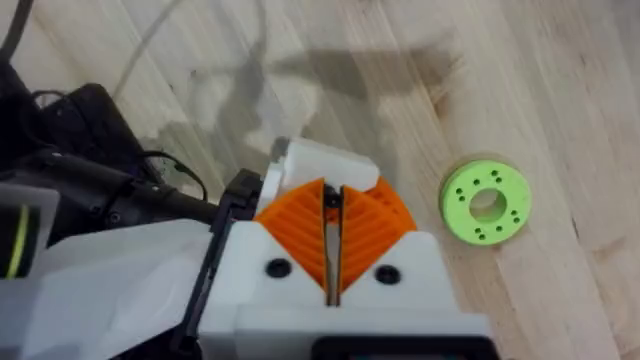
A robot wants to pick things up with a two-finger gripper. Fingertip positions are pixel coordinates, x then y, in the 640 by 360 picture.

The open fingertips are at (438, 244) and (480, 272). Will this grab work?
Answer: No

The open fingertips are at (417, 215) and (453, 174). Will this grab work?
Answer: No

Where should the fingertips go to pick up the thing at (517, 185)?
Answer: [[446, 237], [482, 198]]

